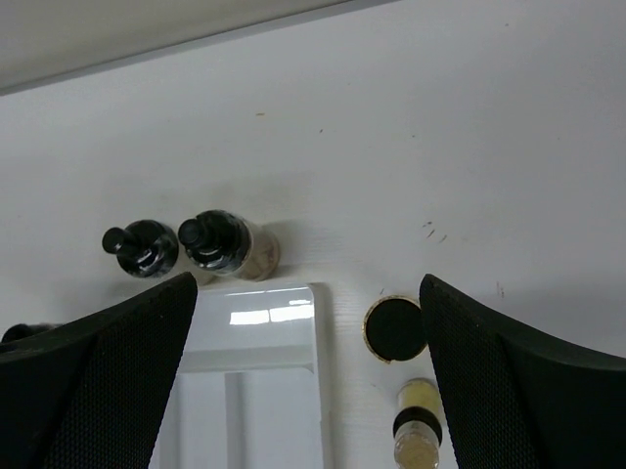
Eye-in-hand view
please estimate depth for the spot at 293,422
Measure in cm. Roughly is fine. I'd estimate 41 centimetres.
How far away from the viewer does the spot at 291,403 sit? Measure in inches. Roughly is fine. Roughly 16 inches.
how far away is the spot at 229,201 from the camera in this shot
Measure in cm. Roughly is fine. Estimated at 48 centimetres.
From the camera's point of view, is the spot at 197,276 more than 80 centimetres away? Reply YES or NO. NO
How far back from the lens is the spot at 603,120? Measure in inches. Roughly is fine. 15 inches.
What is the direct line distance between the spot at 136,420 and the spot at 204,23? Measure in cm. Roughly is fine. My estimate is 57 centimetres.
